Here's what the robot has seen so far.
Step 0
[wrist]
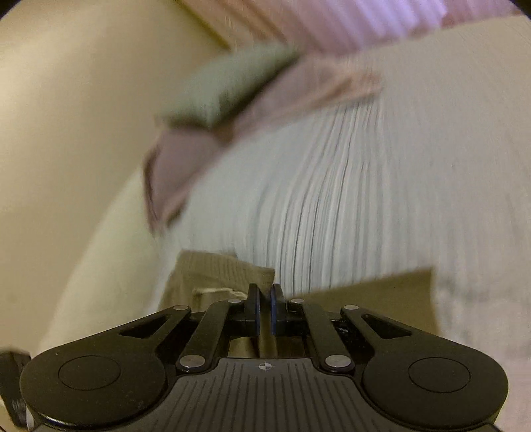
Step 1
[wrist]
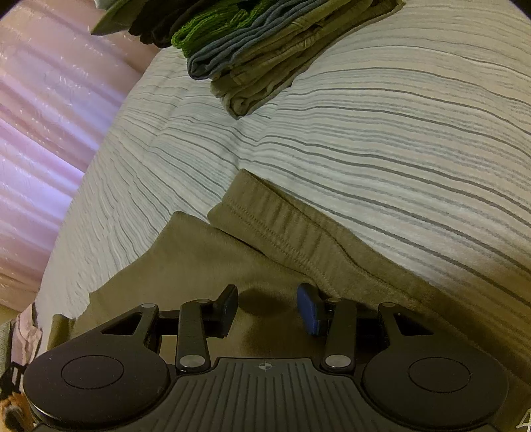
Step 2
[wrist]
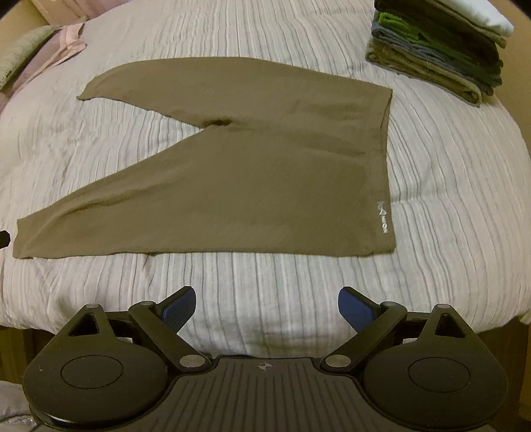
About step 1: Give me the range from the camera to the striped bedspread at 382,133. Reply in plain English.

I'd estimate 14.6 cm.

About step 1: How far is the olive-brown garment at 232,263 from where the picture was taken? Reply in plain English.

It's 16.9 cm away.

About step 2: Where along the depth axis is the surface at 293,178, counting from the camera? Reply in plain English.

Its depth is about 35.0 cm.

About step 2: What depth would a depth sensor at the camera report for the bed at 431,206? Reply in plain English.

Close to 31.1 cm.

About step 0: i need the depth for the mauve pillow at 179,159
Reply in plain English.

70.0 cm from the camera.

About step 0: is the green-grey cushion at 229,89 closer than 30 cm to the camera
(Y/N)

N.

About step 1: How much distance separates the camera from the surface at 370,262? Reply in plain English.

Somewhere near 13.0 cm.

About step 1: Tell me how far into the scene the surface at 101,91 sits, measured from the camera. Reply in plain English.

The camera is 101.3 cm from the surface at 101,91.

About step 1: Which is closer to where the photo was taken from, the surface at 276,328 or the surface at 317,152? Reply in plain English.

The surface at 276,328, by the look of it.

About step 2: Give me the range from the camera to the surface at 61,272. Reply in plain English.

About 37.5 cm.

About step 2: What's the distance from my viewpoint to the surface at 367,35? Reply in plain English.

42.2 cm from the camera.

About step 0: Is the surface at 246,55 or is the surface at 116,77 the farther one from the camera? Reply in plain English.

It's the surface at 116,77.

